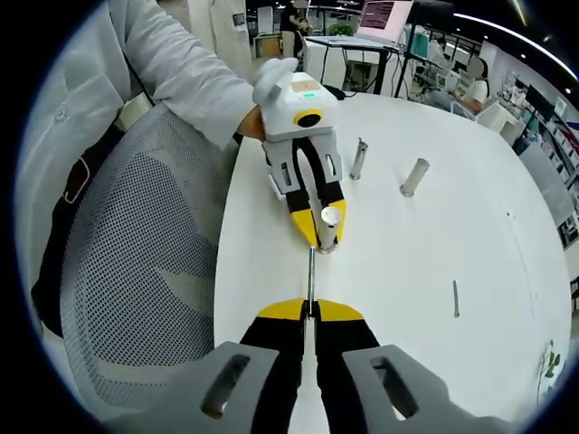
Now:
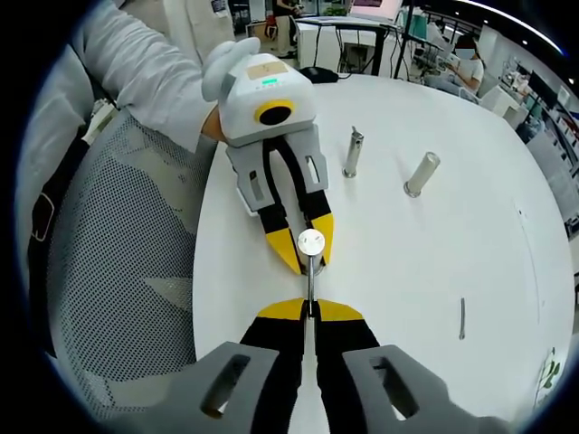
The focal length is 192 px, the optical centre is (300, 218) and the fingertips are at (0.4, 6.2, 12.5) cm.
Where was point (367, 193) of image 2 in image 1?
[368, 194]
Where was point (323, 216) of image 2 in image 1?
[337, 201]
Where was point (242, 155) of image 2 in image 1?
[276, 149]
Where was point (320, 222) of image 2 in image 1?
[336, 205]
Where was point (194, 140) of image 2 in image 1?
[227, 137]
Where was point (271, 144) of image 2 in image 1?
[298, 143]
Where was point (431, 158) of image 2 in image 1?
[421, 163]
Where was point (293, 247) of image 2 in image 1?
[313, 225]
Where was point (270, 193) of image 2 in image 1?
[297, 180]
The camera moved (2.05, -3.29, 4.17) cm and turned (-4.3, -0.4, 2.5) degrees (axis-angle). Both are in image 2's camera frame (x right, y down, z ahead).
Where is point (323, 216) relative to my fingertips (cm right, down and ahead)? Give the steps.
Same point in image 1: (337, 201)
Lens distortion: small
Without the rotation = (337, 201) rotated by (4.3, 0.4, -2.5) degrees = (338, 185)
Disparity in y = 185 − 216 = -31 px
Pixels from centre = 185 − 218 = -33 px
Depth = (focal length × move down − pixels from centre × move ahead) ÷ disparity = (192 × (-3.29) − (-33) × 4.17) ÷ (-31) = (-631.68 − (-137.61)) ÷ (-31) = -494.07 ÷ (-31) = 15.9 cm
Right of the camera = (x − centre x) × depth ÷ focal length = (323 − 300) × 15.9 ÷ 192 = 1.9 cm
Down from the camera = (y − centre y) × depth ÷ focal length = (216 − 218) × 15.9 ÷ 192 = -0.2 cm
From the fingertips = (right, down, depth) − fingertips = (1.9, -0.2, 15.9) − (0.4, 6.2, 12.5) = (1.5, -6.4, 3.4) cm
Between the fingers? no
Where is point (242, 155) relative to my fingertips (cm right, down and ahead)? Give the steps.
Same point in image 1: (276, 149)
Lens distortion: too large to triangulate
Depth by eye ≈ 15.1 cm
Right of the camera ≈ -5.0 cm
Down from the camera ≈ -5.3 cm
From the fingertips = (right, down, depth) − fingertips = (-5.0, -5.3, 15.1) − (0.4, 6.2, 12.5) = (-5.4, -11.5, 2.6) cm
Between the fingers? no
